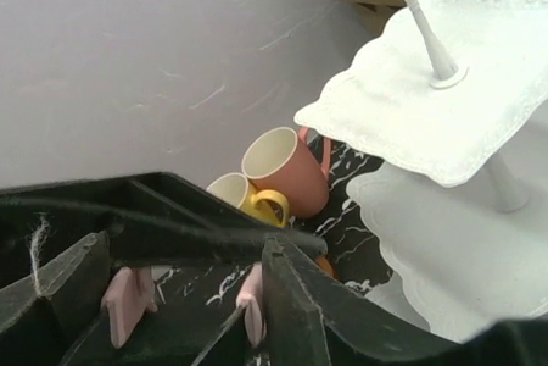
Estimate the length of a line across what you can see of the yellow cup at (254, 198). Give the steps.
Physical size: about 10.4 cm
Endpoints: (216, 179), (288, 215)
Size in pixels = sqrt((288 - 216)^2 + (215 - 179)^2) = 80 px
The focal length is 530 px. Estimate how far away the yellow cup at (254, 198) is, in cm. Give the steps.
Depth = focal length * physical size / size in pixels = 530 * 10.4 / 80 = 68.9 cm
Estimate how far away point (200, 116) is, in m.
0.77
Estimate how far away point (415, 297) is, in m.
0.36
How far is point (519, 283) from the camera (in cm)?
32.9
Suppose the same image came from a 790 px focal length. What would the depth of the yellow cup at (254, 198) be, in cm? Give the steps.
Depth = focal length * physical size / size in pixels = 790 * 10.4 / 80 = 102.7 cm
